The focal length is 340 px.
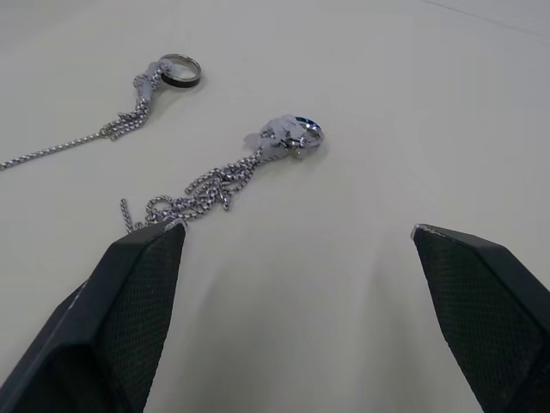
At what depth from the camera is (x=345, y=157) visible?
0.15m

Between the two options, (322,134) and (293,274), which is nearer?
(293,274)

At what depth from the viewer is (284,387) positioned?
0.10 meters

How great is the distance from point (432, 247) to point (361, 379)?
0.147 feet

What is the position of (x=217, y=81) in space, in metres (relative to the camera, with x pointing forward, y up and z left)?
(0.178, 0.068, 0.030)

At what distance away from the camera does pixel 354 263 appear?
12.3 centimetres

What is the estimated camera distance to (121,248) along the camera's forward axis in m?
0.07

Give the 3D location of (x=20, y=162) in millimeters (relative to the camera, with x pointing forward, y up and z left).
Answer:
(140, 20, 107)

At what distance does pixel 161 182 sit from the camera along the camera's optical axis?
0.14 metres

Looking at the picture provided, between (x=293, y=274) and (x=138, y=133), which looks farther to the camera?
(x=138, y=133)

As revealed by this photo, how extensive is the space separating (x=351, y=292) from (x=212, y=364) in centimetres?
5.2

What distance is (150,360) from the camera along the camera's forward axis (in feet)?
0.24

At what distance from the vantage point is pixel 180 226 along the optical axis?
0.334ft

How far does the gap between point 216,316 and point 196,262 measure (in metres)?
0.02

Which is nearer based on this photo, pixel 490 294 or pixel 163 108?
pixel 490 294

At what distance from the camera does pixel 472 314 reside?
7.3 cm

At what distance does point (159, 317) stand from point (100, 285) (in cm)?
2.1
